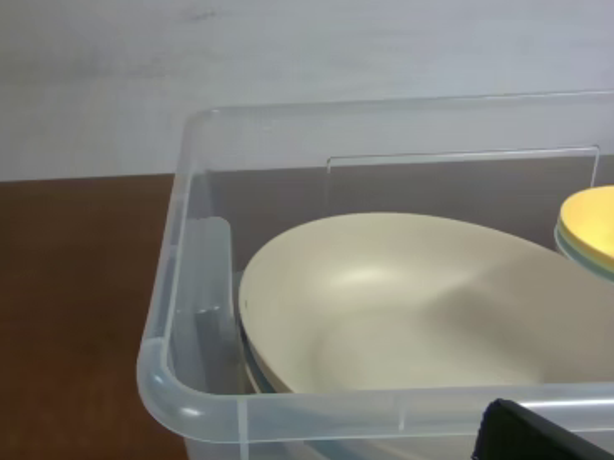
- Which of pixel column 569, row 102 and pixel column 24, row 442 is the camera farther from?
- Pixel column 569, row 102
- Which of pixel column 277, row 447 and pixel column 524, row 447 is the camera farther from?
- Pixel column 277, row 447
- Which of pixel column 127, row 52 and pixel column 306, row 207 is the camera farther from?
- Pixel column 127, row 52
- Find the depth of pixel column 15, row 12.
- 20.3 inches
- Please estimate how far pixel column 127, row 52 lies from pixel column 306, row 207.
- 11.1 inches
